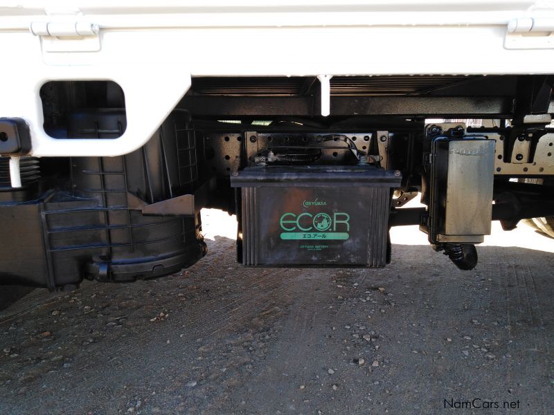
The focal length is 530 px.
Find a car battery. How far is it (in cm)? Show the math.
Location: (314, 216)
Edges: (241, 217), (388, 214)
Size in pixels = sqrt((388 - 241)**2 + (217 - 214)**2) = 147 px
Real size ~ 28.8 cm
Depth = focal length * real size / size in pixels = 530 * 28.8 / 147 = 103.8 cm
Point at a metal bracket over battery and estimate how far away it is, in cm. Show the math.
Location: (309, 149)
Edges: (246, 147), (384, 157)
Size in pixels = sqrt((384 - 246)**2 + (157 - 147)**2) = 138 px
Real size ~ 33.2 cm
Depth = focal length * real size / size in pixels = 530 * 33.2 / 138 = 127.5 cm
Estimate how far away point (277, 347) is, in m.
1.31
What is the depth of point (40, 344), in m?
1.32
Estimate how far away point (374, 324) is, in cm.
142.0
